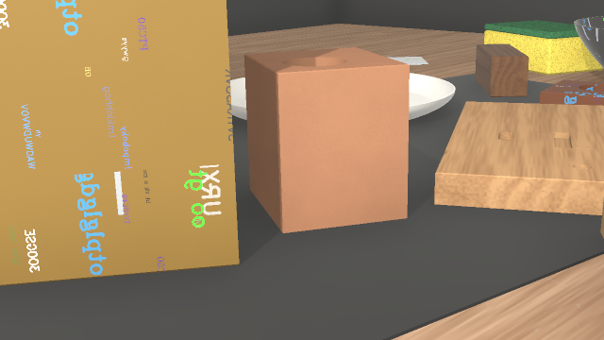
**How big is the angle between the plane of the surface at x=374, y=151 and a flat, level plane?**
90 degrees

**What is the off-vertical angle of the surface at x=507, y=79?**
0 degrees

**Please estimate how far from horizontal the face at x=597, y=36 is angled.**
66 degrees

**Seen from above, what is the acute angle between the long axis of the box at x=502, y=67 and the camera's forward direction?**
4 degrees

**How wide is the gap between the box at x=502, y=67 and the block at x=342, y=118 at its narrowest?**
245 mm

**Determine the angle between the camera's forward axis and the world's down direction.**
74 degrees

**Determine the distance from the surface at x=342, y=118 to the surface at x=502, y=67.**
317 mm

